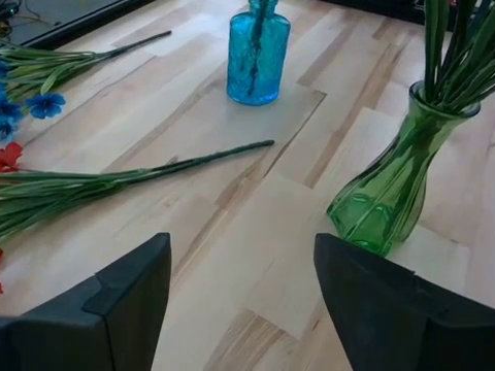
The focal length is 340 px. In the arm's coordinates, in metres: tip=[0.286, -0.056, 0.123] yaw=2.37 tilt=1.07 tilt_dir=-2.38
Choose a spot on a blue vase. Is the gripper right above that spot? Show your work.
Blue vase: at (260, 27)
Going straight down, the gripper lands at: (216, 358)
Offset right in the picture ≈ 0.038 m
Offset up in the picture ≈ 0.285 m
Picture right, in the arm's axes = (cos(yaw), sin(yaw)) = (cos(2.37), sin(2.37)) = (-0.717, 0.697)
Picture up, in the arm's axes = (-sin(yaw), cos(yaw)) = (-0.697, -0.717)
Move = offset right × picture right + offset up × picture up = 0.038 × (-0.717, 0.697) + 0.285 × (-0.697, -0.717) = (-0.226, -0.178) m
New position = tip + move = (0.286, -0.056) + (-0.226, -0.178) = (0.060, -0.234) m
Distance to move = √((-0.226)² + (-0.178)²) = 0.288 m
Lined up (within 0.02 m)? 0.288 ≥ 0.02, so no
